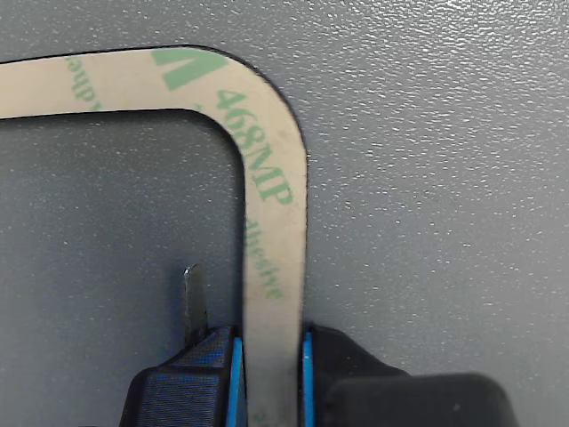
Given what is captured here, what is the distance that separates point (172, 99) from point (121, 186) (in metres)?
0.023

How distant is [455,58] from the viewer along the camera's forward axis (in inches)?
4.19

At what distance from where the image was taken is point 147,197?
117 millimetres

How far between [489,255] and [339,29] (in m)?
0.055

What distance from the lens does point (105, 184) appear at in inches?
4.58

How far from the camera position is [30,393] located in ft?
0.448

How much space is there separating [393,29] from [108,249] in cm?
7.1

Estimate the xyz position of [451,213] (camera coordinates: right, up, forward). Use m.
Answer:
(0.031, 0.003, 0.118)

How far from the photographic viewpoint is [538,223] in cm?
11.8

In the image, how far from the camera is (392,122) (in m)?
0.111

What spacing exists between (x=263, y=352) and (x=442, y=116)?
5.9 centimetres

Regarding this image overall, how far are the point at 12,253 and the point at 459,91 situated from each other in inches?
3.91

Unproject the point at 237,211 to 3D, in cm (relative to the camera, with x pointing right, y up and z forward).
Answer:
(-1.1, 0.3, 11.8)

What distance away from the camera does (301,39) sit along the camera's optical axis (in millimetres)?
106

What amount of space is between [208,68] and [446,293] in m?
0.066

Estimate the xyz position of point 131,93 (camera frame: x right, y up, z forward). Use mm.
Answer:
(-29, 24, 104)

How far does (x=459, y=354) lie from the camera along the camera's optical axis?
13.0 cm

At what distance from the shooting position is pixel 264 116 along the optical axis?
0.348 feet
